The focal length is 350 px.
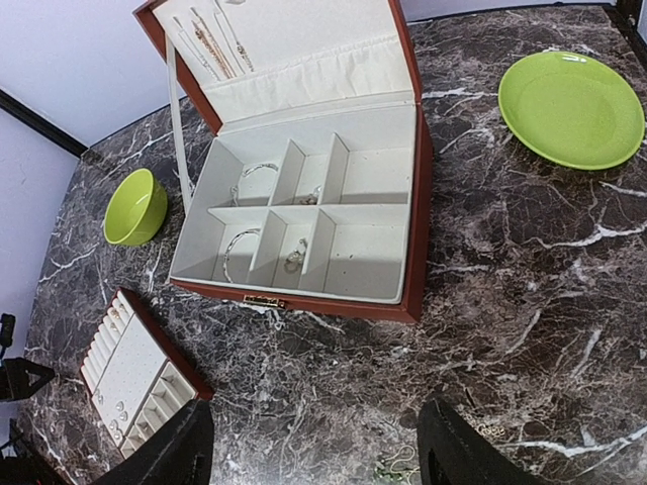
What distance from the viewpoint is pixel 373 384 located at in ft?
0.851

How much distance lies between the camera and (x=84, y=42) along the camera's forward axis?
0.465 meters

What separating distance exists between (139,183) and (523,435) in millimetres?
538

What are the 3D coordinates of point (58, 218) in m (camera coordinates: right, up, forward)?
(-0.618, 0.059, 0.678)

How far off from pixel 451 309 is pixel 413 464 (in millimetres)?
126

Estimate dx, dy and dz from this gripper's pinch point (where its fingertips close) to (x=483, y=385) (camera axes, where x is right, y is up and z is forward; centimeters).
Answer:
(12.6, -5.4, 12.8)

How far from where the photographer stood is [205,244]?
14.17 inches

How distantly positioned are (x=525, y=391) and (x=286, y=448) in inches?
7.97

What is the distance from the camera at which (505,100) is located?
27.6 cm

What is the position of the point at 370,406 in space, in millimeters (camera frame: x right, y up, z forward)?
(45, -131, 253)

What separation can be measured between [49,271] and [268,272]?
2.015 ft

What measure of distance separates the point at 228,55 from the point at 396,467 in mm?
392

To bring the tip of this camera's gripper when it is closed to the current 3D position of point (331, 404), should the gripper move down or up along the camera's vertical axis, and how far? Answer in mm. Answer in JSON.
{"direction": "down", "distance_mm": 83}

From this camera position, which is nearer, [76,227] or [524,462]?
[524,462]

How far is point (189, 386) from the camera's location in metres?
0.308

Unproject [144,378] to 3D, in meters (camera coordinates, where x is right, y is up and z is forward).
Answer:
(-0.192, -0.153, 0.340)

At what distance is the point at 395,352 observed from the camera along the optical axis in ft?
0.860

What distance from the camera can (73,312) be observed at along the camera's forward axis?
49.9cm

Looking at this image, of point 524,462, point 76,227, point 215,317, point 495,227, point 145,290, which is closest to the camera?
point 524,462

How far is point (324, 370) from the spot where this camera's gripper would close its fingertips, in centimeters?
19.7

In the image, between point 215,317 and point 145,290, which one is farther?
point 145,290

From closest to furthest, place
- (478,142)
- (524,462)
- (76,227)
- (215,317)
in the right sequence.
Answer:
(524,462), (478,142), (215,317), (76,227)

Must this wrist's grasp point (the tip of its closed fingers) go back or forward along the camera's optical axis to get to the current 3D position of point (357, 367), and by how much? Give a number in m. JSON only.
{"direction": "forward", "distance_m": 0.177}

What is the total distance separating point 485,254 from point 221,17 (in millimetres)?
309

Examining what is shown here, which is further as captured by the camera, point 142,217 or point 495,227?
point 142,217

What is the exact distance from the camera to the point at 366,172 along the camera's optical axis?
0.328 m

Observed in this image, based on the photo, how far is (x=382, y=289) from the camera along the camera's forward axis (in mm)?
281
